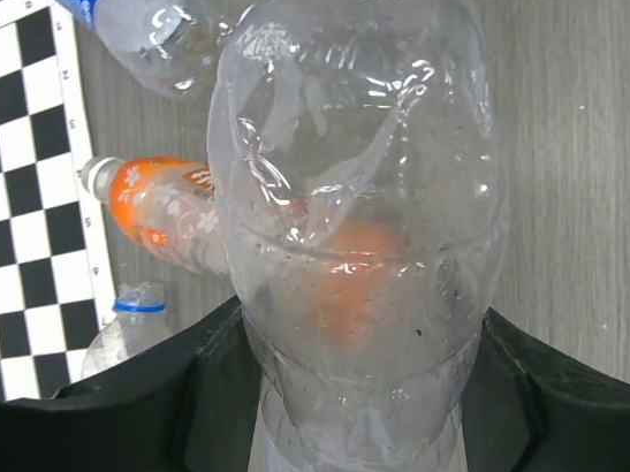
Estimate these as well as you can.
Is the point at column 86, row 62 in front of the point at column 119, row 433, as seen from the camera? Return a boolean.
False
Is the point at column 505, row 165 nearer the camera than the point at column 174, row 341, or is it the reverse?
The point at column 174, row 341
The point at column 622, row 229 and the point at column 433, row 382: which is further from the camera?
The point at column 622, row 229
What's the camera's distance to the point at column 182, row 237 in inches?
10.9 inches
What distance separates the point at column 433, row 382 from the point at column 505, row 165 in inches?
8.0 inches
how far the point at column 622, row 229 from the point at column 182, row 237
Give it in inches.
9.1 inches
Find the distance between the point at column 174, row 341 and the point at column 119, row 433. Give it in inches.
1.7 inches
